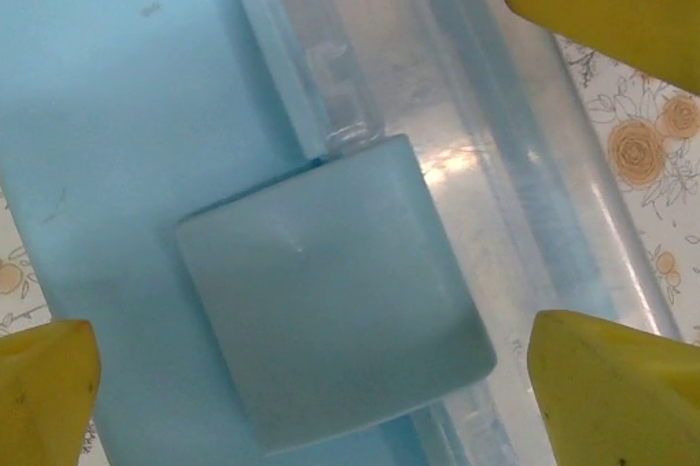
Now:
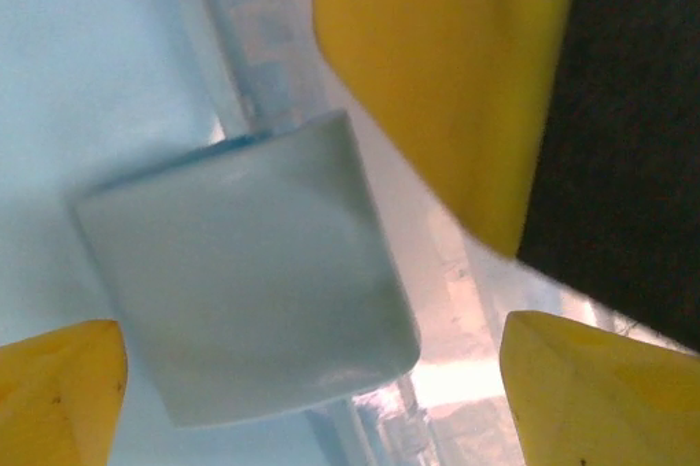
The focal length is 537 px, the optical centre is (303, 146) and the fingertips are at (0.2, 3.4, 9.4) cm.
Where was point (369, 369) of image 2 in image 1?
[446, 375]
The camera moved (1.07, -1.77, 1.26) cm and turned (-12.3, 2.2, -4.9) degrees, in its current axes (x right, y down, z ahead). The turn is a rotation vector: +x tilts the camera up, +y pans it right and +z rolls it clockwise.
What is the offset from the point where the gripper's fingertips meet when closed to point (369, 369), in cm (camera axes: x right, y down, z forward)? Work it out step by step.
In image 1: (446, 375)
Lens distortion: small
Without the rotation = (446, 375) rotated by (12.3, -2.2, 4.9) degrees = (402, 257)
Disparity in y = 257 - 369 = -112 px
Pixels from centre = 257 - 146 = 111 px
Depth = (focal length × move down - pixels from centre × move ahead) / disparity = (537 × (-1.77) - 111 × 1.26) / (-112) = (-950.49 - 139.86) / (-112) = -1090.35 / (-112) = 9.7 cm
Right of the camera = (x - centre x) × depth / focal length = (369 - 303) × 9.7 / 537 = 1.2 cm
Down from the camera = (y - centre y) × depth / focal length = (369 - 146) × 9.7 / 537 = 4.0 cm
Offset = (right, down, depth) - fingertips = (1.2, 4.0, 9.7) - (0.2, 3.4, 9.4) = (1.0, 0.6, 0.3) cm
Would the fingertips close on that exact spot? yes
